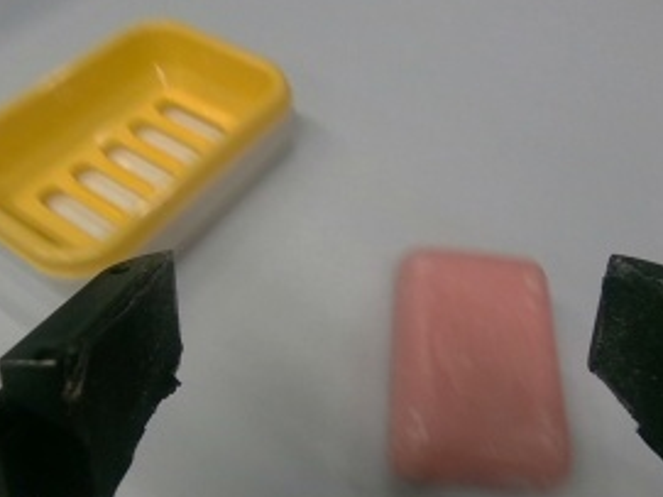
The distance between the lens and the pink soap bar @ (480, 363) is 16 cm.
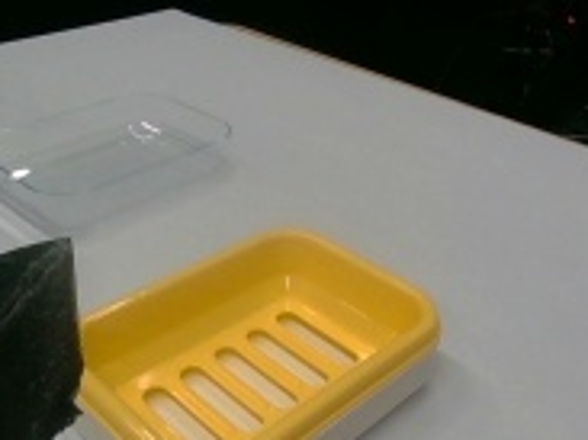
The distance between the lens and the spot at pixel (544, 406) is 28 cm.
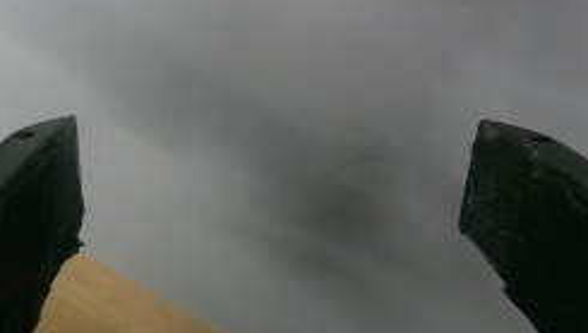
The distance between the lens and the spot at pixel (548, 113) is 13 cm.
